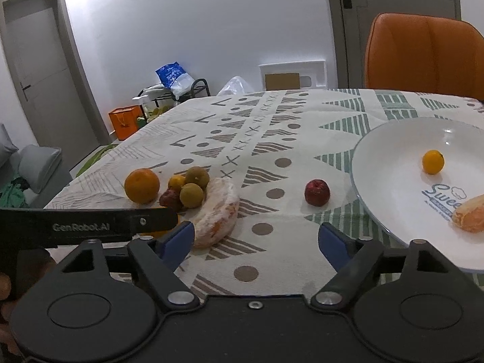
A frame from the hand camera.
Of the orange chair and the small yellow fruit located at <432, 161>, which is a longer way from the camera?
Answer:
the orange chair
How distant is the small red fruit located at <317, 192> from the orange chair located at <434, 53>, in centimetres?
Answer:
67.4 cm
How wide does the small red fruit located at <317, 192> measure, in centimetres?
Answer:
2.4 cm
i need the depth for the white plate
Measure in centimetres.
Answer:
21.6 cm
How far does the small red fruit located at <317, 192> lie from the point of view of this shot, in centimetres?
Answer:
22.1 cm
